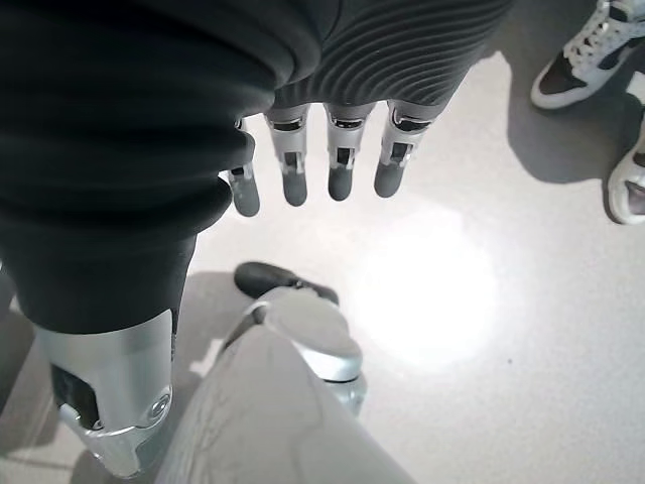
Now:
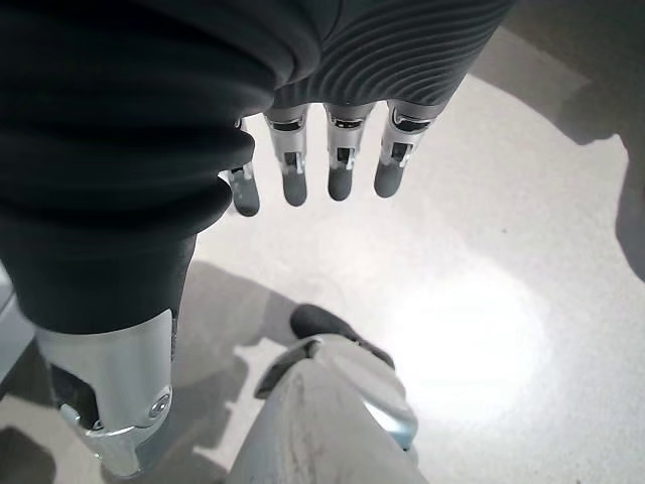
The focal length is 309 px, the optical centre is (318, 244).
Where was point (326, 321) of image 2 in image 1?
[268, 273]
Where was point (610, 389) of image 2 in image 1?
[523, 277]
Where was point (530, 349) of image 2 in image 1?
[452, 257]
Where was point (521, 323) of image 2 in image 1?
[441, 236]
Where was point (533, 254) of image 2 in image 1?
[442, 174]
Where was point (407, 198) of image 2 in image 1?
[323, 144]
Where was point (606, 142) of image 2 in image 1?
[488, 60]
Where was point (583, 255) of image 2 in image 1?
[483, 166]
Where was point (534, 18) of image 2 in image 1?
out of view
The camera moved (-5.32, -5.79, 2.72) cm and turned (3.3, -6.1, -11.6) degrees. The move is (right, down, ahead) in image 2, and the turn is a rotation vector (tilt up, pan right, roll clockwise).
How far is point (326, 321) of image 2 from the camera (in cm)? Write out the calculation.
Match in image 1: (268, 273)
Lens distortion: small
Without the rotation = (268, 273) rotated by (-3.3, 6.1, 11.6) degrees = (294, 283)
Disparity in y = 283 - 321 = -38 px
Pixels from centre = 283 - 244 = 39 px
Depth = (focal length * move down - pixels from centre * move ahead) / disparity = (309 * (-5.79) - 39 * 2.72) / (-38) = (-1789.11 - 106.08) / (-38) = -1895.19 / (-38) = 49.9 cm
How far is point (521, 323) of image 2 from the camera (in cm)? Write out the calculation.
Match in image 1: (441, 236)
Lens distortion: small
Without the rotation = (441, 236) rotated by (-3.3, 6.1, 11.6) degrees = (478, 283)
Disparity in x = 478 - 521 = -43 px
Pixels from centre = 478 - 318 = 160 px
Depth = (focal length * move right - pixels from centre * move ahead) / disparity = (309 * (-5.32) - 160 * 2.72) / (-43) = (-1643.88 - 435.2) / (-43) = -2079.08 / (-43) = 48.4 cm
